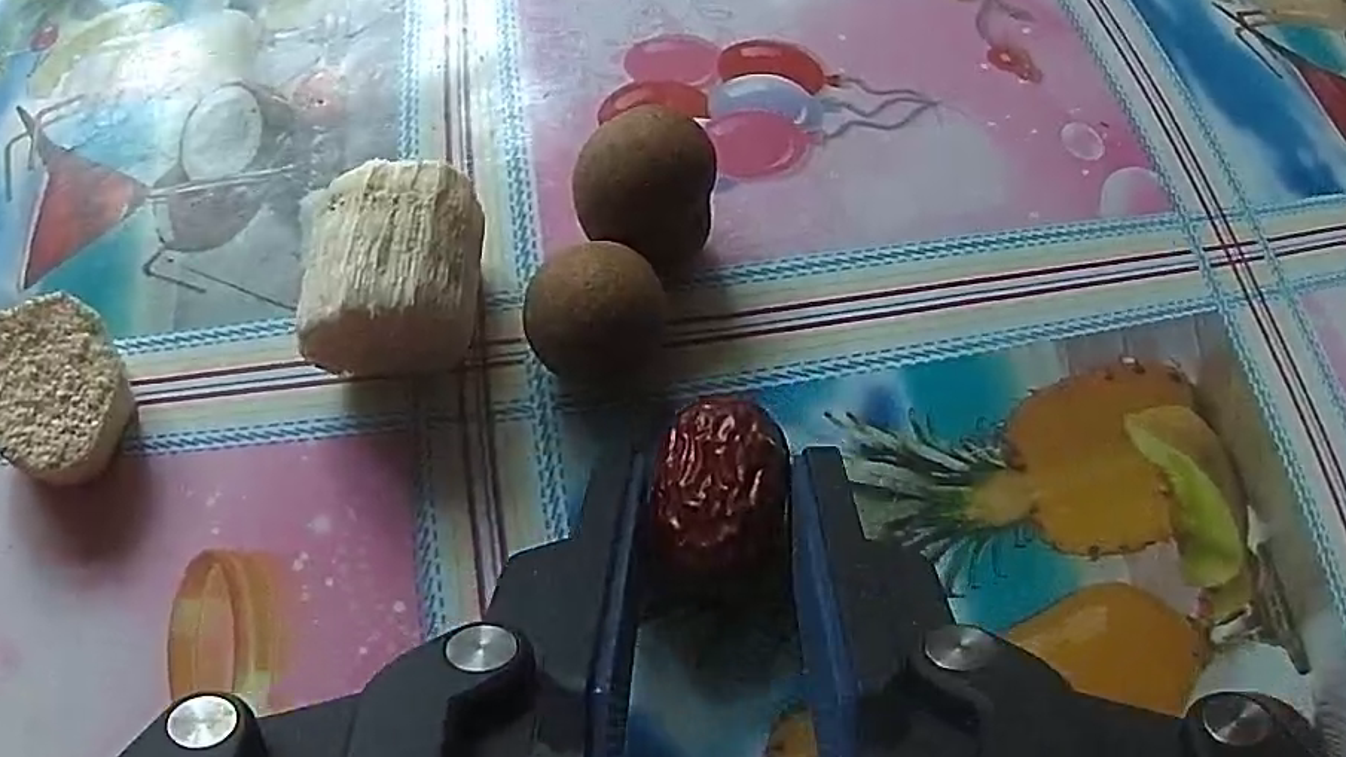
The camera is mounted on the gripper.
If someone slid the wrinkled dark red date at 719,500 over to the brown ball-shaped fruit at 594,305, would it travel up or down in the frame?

Up.

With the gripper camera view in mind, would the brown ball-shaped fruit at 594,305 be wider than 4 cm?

No.

